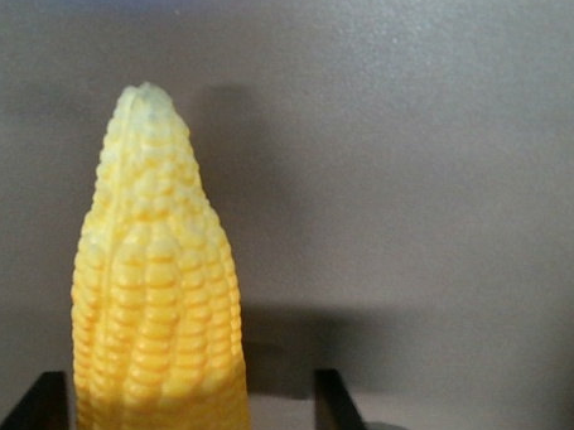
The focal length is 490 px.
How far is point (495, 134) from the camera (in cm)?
13.1
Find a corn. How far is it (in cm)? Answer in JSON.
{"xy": [160, 368], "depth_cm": 11.2}
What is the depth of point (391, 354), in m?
0.154
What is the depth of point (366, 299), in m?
0.148
